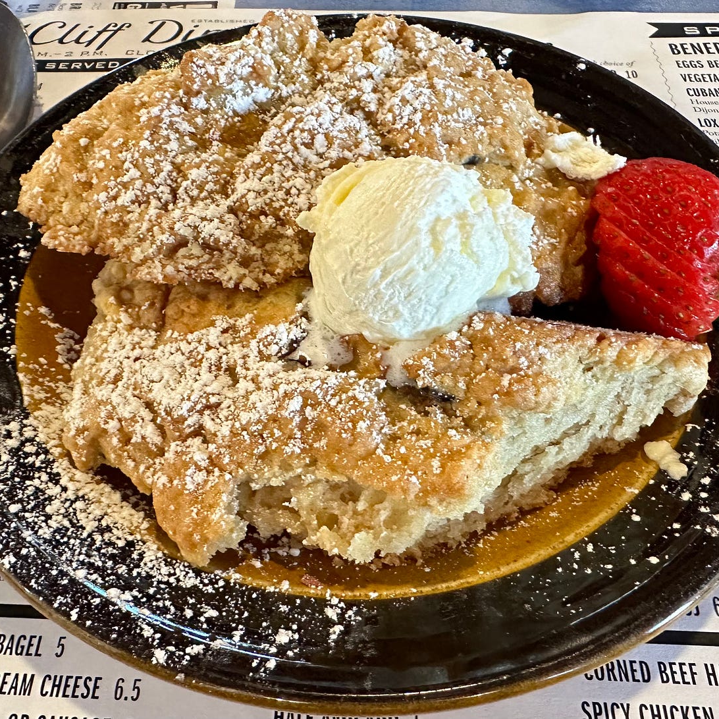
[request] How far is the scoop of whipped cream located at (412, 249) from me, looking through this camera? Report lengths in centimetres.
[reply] Approximately 15.8 centimetres
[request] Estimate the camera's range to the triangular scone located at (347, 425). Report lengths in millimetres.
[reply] Approximately 158 millimetres
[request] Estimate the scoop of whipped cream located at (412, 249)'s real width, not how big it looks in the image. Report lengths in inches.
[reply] Approximately 1.7 inches
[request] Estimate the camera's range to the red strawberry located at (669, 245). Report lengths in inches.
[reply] Approximately 7.0 inches
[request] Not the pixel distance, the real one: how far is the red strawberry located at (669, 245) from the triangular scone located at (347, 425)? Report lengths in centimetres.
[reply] Approximately 7.8 centimetres
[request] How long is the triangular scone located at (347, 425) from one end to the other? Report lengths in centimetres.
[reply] Approximately 11.9 centimetres
